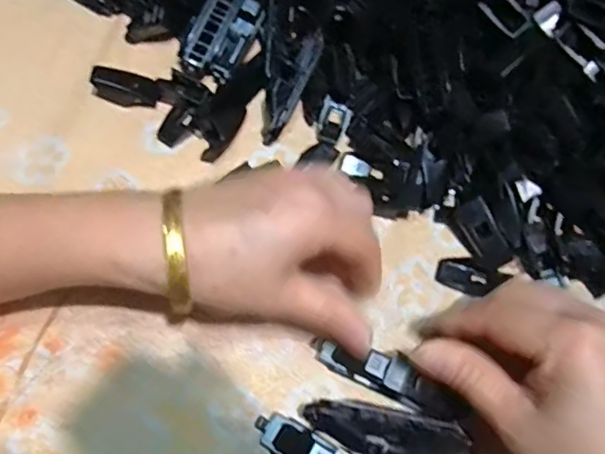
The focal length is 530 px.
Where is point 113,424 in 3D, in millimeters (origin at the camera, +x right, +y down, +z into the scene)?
(-92, 96, 262)

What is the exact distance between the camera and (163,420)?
0.874ft

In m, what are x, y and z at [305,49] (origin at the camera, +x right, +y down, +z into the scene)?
(0.002, -0.114, 0.335)

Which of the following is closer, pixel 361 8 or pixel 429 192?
pixel 429 192

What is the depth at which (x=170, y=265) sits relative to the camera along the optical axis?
21.9cm

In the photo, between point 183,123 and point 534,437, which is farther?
point 183,123

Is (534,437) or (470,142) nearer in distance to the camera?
(534,437)

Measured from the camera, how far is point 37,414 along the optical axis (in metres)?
0.262

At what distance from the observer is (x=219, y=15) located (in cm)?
34.9

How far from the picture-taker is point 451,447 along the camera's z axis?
0.840 ft

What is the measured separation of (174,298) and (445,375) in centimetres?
12.6

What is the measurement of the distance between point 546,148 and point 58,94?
308mm

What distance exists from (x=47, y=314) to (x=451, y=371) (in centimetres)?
20.8

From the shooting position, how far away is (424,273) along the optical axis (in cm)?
30.6

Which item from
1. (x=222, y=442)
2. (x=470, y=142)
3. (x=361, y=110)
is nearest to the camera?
(x=222, y=442)

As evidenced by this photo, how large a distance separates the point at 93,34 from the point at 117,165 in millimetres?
120

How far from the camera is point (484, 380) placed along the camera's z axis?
0.234 meters

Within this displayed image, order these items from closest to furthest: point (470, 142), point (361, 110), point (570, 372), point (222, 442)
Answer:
point (570, 372)
point (222, 442)
point (470, 142)
point (361, 110)

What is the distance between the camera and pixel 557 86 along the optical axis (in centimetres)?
32.2

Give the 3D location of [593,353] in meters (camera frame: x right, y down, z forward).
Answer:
(0.116, 0.050, 0.213)

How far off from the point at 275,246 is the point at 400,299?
0.105 meters

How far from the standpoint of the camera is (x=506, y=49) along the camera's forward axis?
0.318m

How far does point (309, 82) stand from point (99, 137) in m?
0.139
